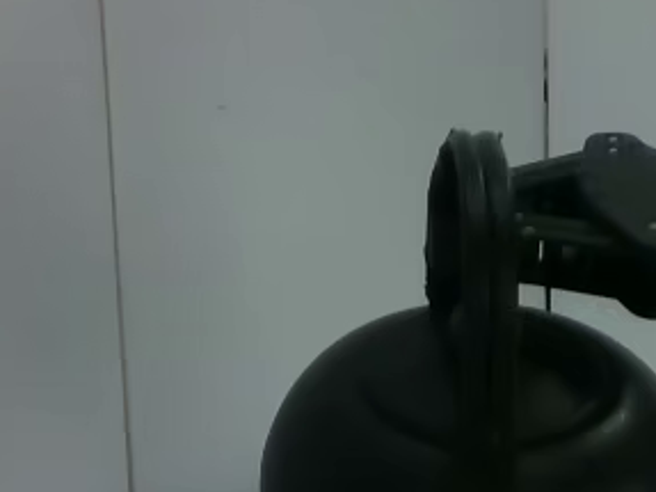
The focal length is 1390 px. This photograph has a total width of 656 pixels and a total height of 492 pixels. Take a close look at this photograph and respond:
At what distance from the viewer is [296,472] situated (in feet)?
1.235

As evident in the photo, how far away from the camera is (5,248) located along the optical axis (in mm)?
573

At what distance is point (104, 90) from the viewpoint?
613 millimetres

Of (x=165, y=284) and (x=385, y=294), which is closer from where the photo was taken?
(x=165, y=284)

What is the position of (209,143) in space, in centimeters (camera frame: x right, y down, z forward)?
(-5.7, -4.9, 67.0)

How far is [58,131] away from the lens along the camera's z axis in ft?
1.945

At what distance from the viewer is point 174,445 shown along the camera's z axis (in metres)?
0.664

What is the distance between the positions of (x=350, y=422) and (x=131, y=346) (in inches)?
11.12

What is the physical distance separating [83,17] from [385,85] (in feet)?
0.746

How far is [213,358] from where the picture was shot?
2.235 feet

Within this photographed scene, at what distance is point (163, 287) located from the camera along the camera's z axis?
2.132 feet

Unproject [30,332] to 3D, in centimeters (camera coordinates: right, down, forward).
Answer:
(-12.6, 3.7, 58.7)

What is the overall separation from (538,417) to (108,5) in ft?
1.087

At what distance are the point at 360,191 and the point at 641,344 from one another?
0.901ft

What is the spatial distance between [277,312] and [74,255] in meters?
0.147

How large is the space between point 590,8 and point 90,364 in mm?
452

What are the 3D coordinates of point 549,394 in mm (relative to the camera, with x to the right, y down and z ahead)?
(58, 39, 364)

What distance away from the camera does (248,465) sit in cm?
70.7

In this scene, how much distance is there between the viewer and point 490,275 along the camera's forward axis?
1.138 feet
